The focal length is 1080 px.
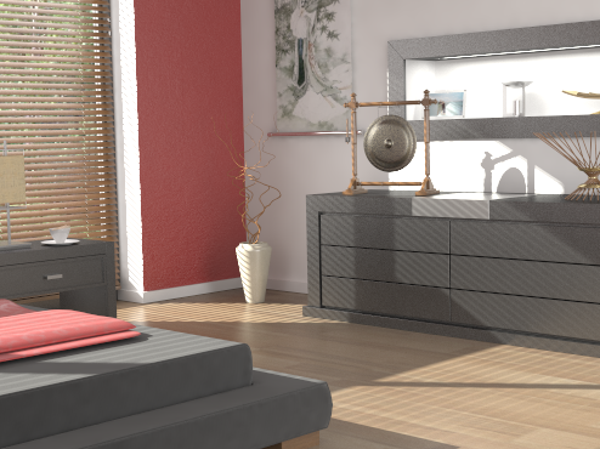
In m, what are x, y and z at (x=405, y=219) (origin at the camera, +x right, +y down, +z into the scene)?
(0.47, -0.02, 4.93)

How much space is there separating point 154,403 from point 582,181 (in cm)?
274

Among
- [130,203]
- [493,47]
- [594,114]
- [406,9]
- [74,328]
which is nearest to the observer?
[74,328]

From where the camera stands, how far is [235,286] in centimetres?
637

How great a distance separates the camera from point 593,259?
14.1ft

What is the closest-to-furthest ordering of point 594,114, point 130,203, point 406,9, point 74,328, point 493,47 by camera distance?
1. point 74,328
2. point 594,114
3. point 493,47
4. point 406,9
5. point 130,203

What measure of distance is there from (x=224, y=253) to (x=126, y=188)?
2.45 ft

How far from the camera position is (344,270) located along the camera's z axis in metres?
5.19

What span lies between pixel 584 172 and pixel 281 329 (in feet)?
5.08

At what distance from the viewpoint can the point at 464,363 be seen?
4.24 m

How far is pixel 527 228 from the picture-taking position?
450 centimetres

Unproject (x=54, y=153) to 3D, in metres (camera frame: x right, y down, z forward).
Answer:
(-1.30, -0.37, 5.62)

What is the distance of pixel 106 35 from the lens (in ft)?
19.2

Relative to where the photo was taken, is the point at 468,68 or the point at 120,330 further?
the point at 468,68

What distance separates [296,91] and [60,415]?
3.67 m

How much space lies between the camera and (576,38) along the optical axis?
4882 millimetres

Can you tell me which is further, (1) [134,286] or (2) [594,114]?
(1) [134,286]

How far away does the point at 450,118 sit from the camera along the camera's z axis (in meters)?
5.52

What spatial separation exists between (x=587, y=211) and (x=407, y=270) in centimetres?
93

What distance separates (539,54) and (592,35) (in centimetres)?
50

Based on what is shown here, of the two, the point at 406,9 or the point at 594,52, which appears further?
the point at 406,9

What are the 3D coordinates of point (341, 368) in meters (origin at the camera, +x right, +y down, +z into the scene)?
(0.16, 0.56, 4.18)

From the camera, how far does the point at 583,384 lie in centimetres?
388
